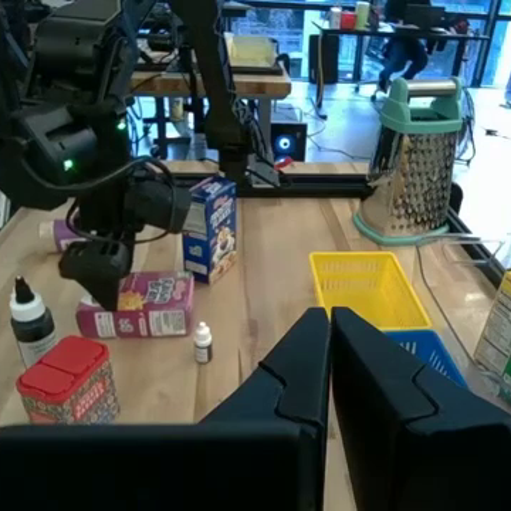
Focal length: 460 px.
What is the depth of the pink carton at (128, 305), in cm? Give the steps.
Physical size ≈ 12.5 cm
Endpoints: (78, 307), (191, 303)
Apparent size = sqrt((191 - 78)^2 + (307 - 303)^2) = 113 px
Distance from the camera = focal length * physical size / apparent size = 460 * 12.5 / 113 = 50.9 cm
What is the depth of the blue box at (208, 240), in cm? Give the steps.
Physical size ≈ 13.8 cm
Endpoints: (208, 178), (208, 283)
Apparent size = 283 - 178 = 105 px
Distance from the camera = focal length * physical size / apparent size = 460 * 13.8 / 105 = 60.5 cm
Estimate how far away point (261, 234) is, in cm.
74.0
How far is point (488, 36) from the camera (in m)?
4.207
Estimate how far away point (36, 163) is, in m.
0.356
